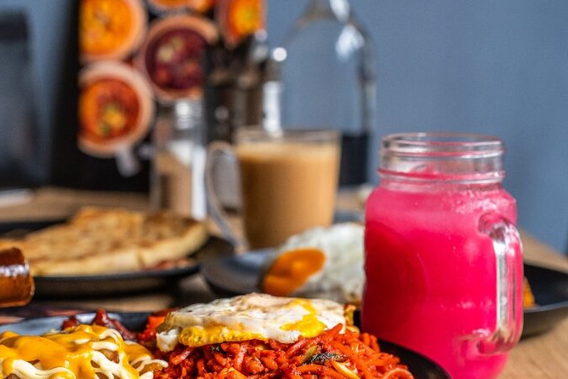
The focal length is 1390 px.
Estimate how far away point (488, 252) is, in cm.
74.1
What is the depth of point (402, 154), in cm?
76.5
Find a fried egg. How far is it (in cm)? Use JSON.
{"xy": [250, 320], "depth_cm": 70.0}
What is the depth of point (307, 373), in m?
0.69
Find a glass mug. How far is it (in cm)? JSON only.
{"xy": [445, 254], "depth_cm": 74.9}
